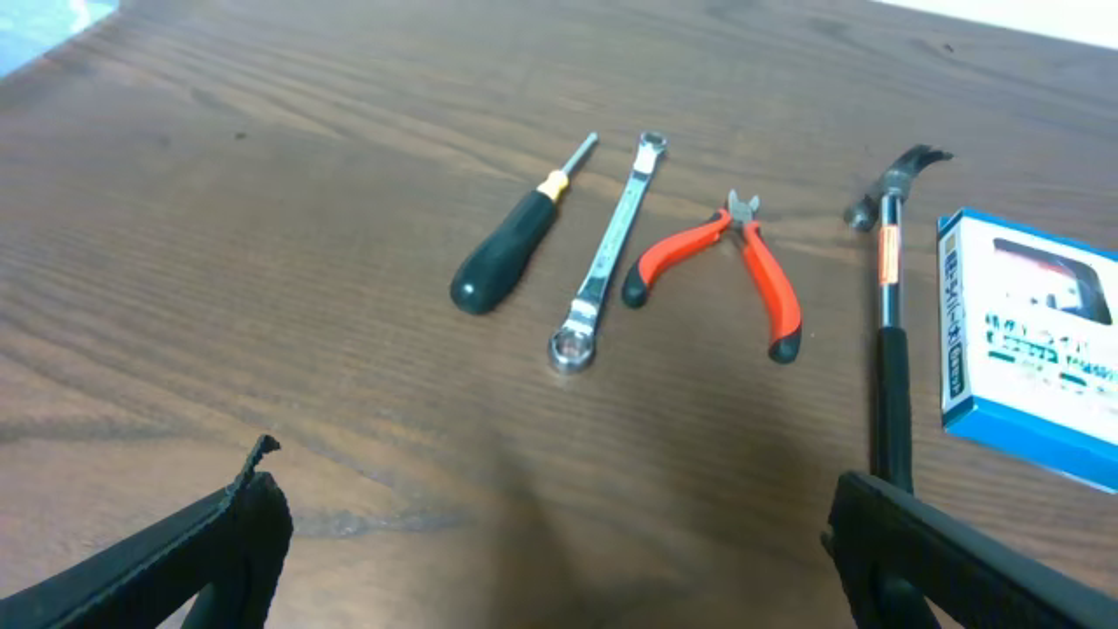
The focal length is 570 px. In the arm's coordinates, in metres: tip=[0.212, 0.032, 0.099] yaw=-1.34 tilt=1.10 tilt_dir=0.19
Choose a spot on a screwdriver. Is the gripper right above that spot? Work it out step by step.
Screwdriver: pixel (491, 271)
Going straight down, the gripper lands: below the picture
Gap right in the picture ≈ -0.021 m
Gap up in the picture ≈ 0.138 m
Picture right, in the arm's axes = (cos(yaw), sin(yaw)) = (cos(-1.34), sin(-1.34)) = (0.229, -0.973)
Picture up, in the arm's axes = (-sin(yaw), cos(yaw)) = (0.973, 0.229)
Move = gap right · picture right + gap up · picture up = -0.021 · (0.229, -0.973) + 0.138 · (0.973, 0.229) = (0.129, 0.052) m
New position = tip + move = (0.212, 0.032) + (0.129, 0.052) = (0.341, 0.084) m
Distance to move = √(0.129² + 0.052²) = 0.139 m
Lined up (within 0.02 m)? 0.139 ≥ 0.02, so no
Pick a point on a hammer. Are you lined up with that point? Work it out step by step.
Hammer: pixel (879, 207)
Going straight down, the gripper lands: below the picture
Gap right in the picture ≈ 0.191 m
Gap up in the picture ≈ 0.214 m
Picture right, in the arm's axes = (cos(yaw), sin(yaw)) = (cos(-1.34), sin(-1.34)) = (0.229, -0.973)
Picture up, in the arm's axes = (-sin(yaw), cos(yaw)) = (0.973, 0.229)
Move = gap right · picture right + gap up · picture up = 0.191 · (0.229, -0.973) + 0.214 · (0.973, 0.229) = (0.252, -0.137) m
New position = tip + move = (0.212, 0.032) + (0.252, -0.137) = (0.464, -0.105) m
Distance to move = √(0.252² + (-0.137)²) = 0.287 m
Lined up (within 0.02 m)? 0.287 ≥ 0.02, so no
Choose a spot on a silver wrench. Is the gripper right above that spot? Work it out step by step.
Silver wrench: pixel (572, 341)
Going straight down, the gripper lands: below the picture
Gap right in the picture ≈ 0.015 m
Gap up in the picture ≈ 0.112 m
Picture right, in the arm's axes = (cos(yaw), sin(yaw)) = (cos(-1.34), sin(-1.34)) = (0.229, -0.973)
Picture up, in the arm's axes = (-sin(yaw), cos(yaw)) = (0.973, 0.229)
Move = gap right · picture right + gap up · picture up = 0.015 · (0.229, -0.973) + 0.112 · (0.973, 0.229) = (0.112, 0.011) m
New position = tip + move = (0.212, 0.032) + (0.112, 0.011) = (0.324, 0.043) m
Distance to move = √(0.112² + 0.011²) = 0.113 m
Lined up (within 0.02 m)? 0.113 ≥ 0.02, so no
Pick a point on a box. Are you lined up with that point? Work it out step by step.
Box: pixel (1026, 282)
Going straight down, the gripper lands: below the picture
Gap right in the picture ≈ 0.233 m
Gap up in the picture ≈ 0.149 m
Picture right, in the arm's axes = (cos(yaw), sin(yaw)) = (cos(-1.34), sin(-1.34)) = (0.229, -0.973)
Picture up, in the arm's axes = (-sin(yaw), cos(yaw)) = (0.973, 0.229)
Move = gap right · picture right + gap up · picture up = 0.233 · (0.229, -0.973) + 0.149 · (0.973, 0.229) = (0.198, -0.193) m
New position = tip + move = (0.212, 0.032) + (0.198, -0.193) = (0.410, -0.161) m
Distance to move = √(0.198² + (-0.193)²) = 0.277 m
Lined up (within 0.02 m)? 0.277 ≥ 0.02, so no
